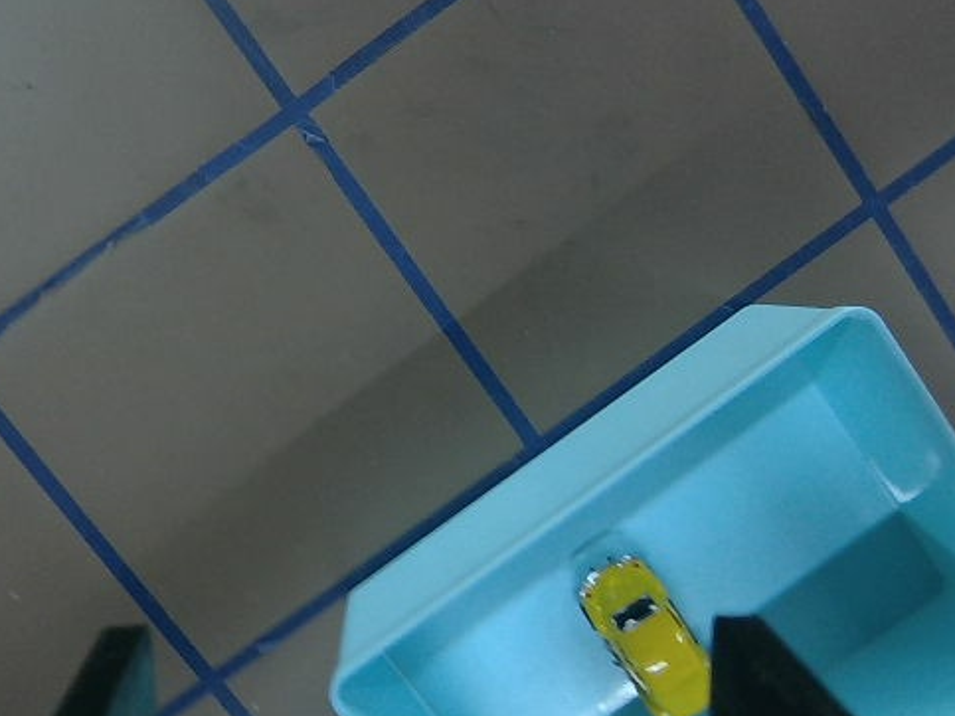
how far is the yellow beetle car in front of gripper along the direction its pointing
Answer: Approximately 34.5 centimeters
How far should the hand move laterally to line up with the yellow beetle car?
Answer: Right 13.7 centimeters
